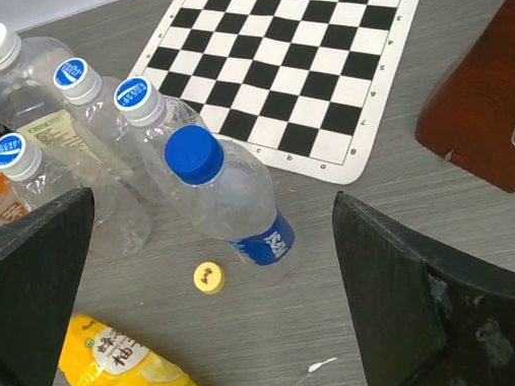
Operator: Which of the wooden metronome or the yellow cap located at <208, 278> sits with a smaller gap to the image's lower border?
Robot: the yellow cap
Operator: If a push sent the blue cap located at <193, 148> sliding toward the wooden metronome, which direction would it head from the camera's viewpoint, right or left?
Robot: right
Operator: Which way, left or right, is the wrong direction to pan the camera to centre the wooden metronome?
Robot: left
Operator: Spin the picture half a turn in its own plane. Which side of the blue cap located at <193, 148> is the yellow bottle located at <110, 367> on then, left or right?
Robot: right
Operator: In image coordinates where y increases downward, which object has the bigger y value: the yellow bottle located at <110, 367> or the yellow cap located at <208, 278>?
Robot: the yellow bottle
